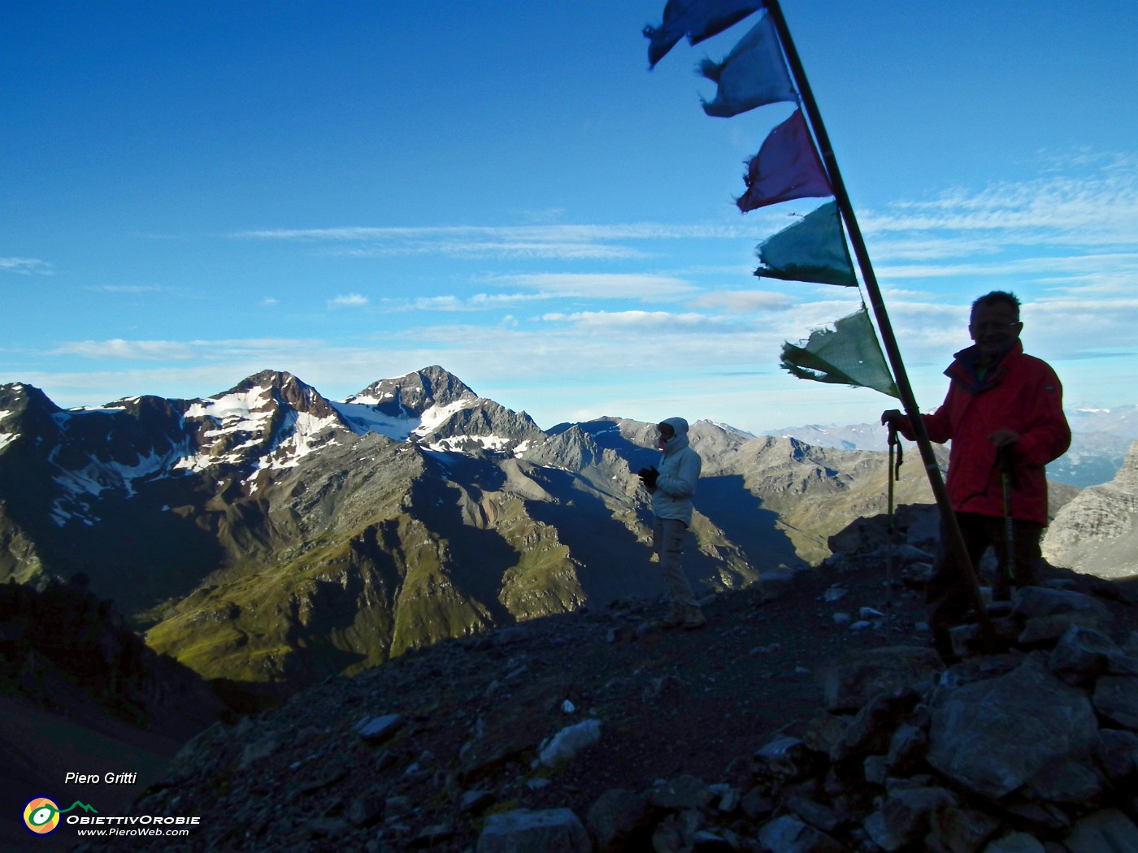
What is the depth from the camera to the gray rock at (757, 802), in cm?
586.3
